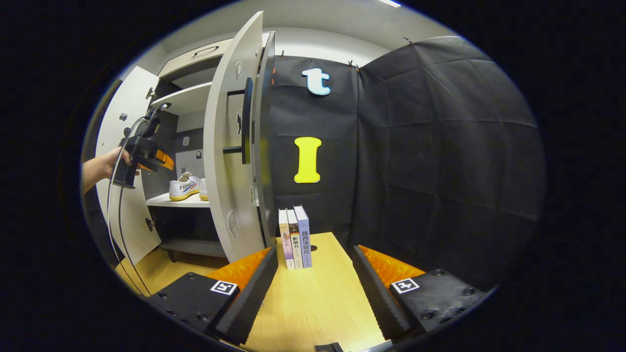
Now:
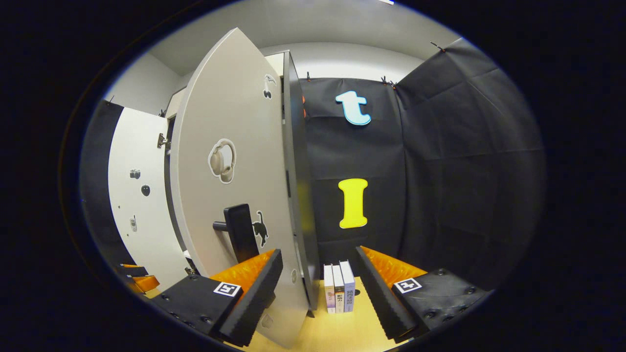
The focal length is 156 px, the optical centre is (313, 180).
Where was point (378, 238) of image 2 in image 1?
[332, 196]
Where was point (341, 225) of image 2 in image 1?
[296, 179]
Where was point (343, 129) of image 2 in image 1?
[304, 96]
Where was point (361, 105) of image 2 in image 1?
[323, 80]
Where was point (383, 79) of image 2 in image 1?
[350, 62]
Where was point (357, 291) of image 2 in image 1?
[314, 245]
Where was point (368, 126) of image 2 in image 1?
[327, 97]
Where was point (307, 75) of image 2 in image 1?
[282, 53]
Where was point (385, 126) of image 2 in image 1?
[343, 99]
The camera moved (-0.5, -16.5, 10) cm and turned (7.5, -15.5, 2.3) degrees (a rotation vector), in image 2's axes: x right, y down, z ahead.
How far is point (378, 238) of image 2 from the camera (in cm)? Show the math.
Match in image 1: (332, 196)
Lens distortion: too large to triangulate
Depth by eye ≈ 85.6 cm
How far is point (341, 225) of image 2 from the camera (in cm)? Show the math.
Match in image 1: (296, 179)
Lens distortion: too large to triangulate
Depth by eye ≈ 84.2 cm
